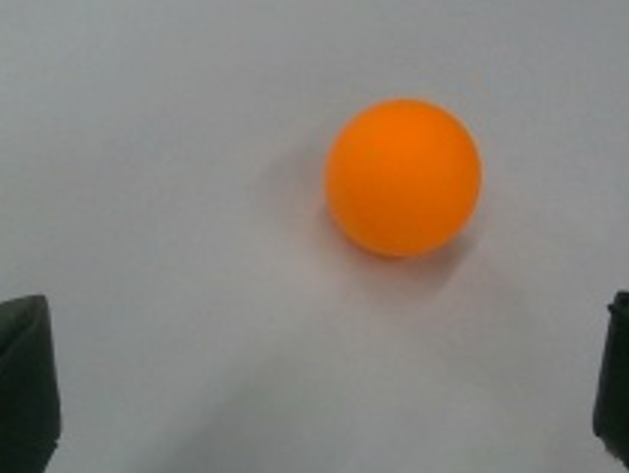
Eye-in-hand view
Estimate how far from the lens point 97,414 is. Round it. Say it as you would aloud. fourteen centimetres
Let me know whether point 275,206 is farther from the camera than 30 centimetres. nope
distance from camera to point 188,393? Round it. Say it as you would aloud. fifteen centimetres
What depth does the camera see point 25,453 at? Round it. Say it as you would aloud. eight centimetres
